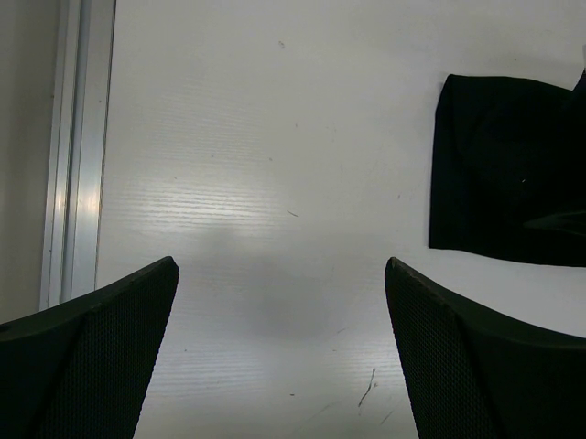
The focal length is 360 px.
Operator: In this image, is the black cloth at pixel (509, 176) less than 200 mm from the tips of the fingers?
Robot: No.
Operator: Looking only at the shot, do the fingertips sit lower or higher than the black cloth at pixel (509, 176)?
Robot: Lower.
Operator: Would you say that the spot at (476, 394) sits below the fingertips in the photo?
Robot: Yes.
